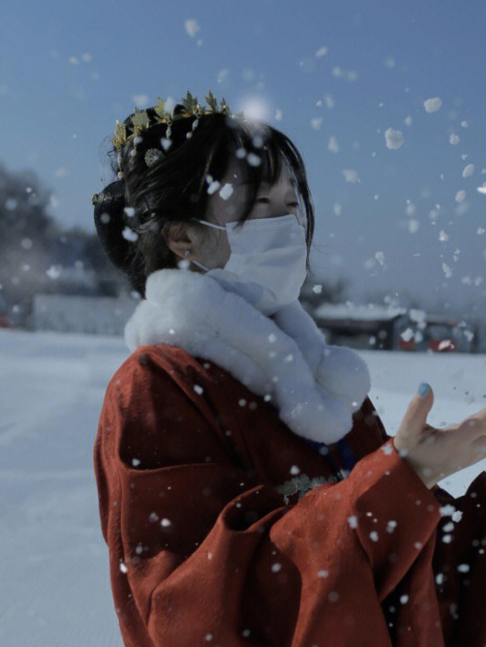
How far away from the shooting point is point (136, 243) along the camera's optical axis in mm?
1195

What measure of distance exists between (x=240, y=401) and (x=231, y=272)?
17 cm

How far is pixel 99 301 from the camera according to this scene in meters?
29.5

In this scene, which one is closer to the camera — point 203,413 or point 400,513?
point 400,513

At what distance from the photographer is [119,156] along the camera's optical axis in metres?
1.24

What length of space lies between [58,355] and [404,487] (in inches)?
765

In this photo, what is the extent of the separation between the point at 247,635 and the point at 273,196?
55cm

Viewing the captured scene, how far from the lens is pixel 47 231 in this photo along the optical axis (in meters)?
30.8

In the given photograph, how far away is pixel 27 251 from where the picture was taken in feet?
112

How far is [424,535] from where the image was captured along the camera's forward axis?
769 mm

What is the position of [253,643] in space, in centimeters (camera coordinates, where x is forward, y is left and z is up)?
(79, -1, -28)

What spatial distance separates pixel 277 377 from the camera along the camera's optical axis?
1.04 metres

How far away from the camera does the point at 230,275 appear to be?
1.11m

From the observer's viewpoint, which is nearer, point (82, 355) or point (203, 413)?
point (203, 413)

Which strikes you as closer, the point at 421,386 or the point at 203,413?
the point at 421,386

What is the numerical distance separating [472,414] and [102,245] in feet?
2.17

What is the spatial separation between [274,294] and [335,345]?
0.10 meters

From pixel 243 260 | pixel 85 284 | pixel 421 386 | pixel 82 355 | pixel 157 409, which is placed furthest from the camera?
pixel 85 284

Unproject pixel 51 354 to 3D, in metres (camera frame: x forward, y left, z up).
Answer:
(20.11, 3.96, -0.68)

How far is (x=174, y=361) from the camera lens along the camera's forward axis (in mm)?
1006

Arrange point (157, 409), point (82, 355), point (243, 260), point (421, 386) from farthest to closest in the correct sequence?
point (82, 355)
point (243, 260)
point (157, 409)
point (421, 386)

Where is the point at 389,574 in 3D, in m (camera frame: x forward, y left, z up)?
(0.78, -0.12, -0.21)

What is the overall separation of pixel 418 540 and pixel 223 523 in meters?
0.17
